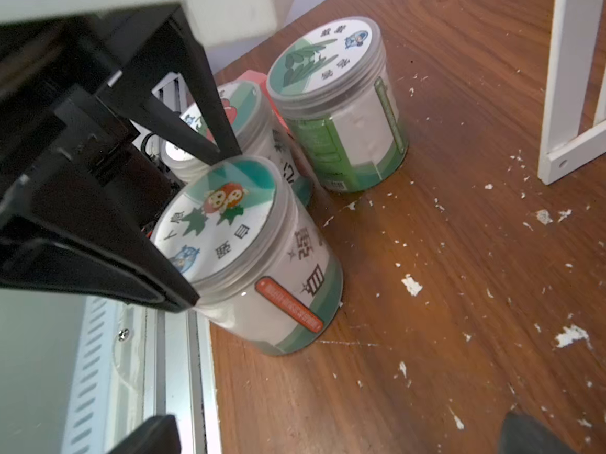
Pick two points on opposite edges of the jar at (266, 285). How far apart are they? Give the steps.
True span: about 11.7 cm
Edge pixels: (197, 178), (306, 345)
Span in the image = sqrt((306 - 197)^2 + (345 - 178)^2) = 199 px
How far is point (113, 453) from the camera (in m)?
0.074
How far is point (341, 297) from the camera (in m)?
0.239
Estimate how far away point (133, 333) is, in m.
0.312
